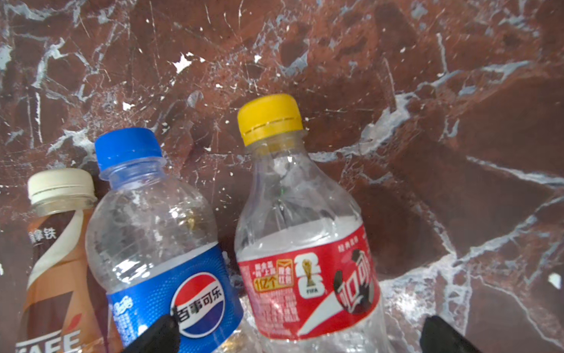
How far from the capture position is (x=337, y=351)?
0.098 meters

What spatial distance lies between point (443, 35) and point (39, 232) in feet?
0.828

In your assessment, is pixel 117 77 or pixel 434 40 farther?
pixel 117 77

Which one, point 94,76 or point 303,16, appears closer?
point 303,16

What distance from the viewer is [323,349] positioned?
9.8cm

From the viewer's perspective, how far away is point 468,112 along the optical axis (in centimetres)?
13.1

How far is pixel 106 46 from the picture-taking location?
188mm

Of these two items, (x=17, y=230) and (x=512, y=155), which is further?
(x=17, y=230)

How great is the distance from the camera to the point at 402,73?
0.454 feet

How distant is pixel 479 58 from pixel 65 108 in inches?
10.71

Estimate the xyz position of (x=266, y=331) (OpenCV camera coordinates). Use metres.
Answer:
(-0.006, 0.060, 0.107)

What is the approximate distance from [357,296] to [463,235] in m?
0.080

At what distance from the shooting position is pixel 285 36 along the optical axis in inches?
6.09

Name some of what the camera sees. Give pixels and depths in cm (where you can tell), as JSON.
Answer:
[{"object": "clear blue-capped bottle", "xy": [162, 251]}, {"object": "brown coffee bottle", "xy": [56, 306], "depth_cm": 14.6}, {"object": "clear yellow-capped bottle", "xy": [304, 258]}]

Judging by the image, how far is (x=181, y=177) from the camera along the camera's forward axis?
17.7cm

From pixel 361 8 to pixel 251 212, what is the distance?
12.1 cm

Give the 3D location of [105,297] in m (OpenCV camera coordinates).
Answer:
(-0.104, 0.067, 0.157)

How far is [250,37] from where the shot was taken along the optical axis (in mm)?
160
